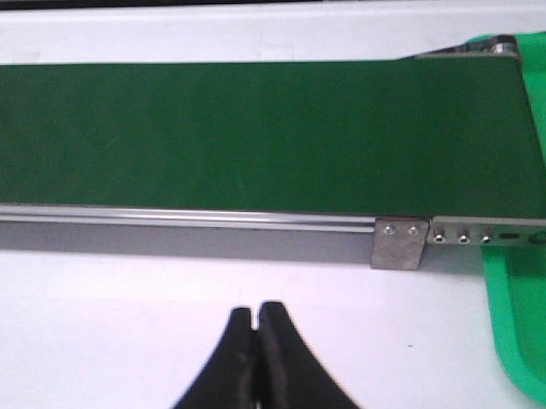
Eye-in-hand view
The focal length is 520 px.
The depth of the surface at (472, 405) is 333 millimeters.
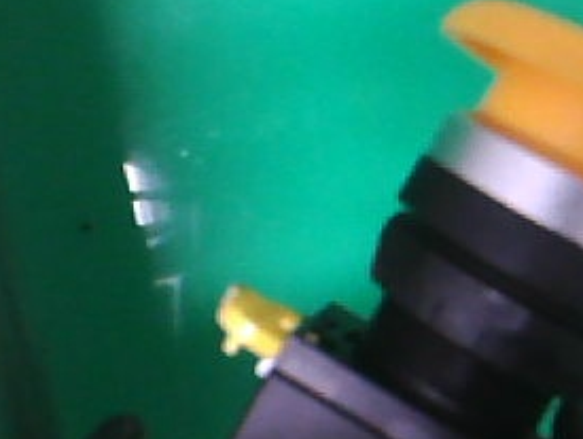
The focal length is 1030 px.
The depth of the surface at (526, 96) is 101 millimeters.
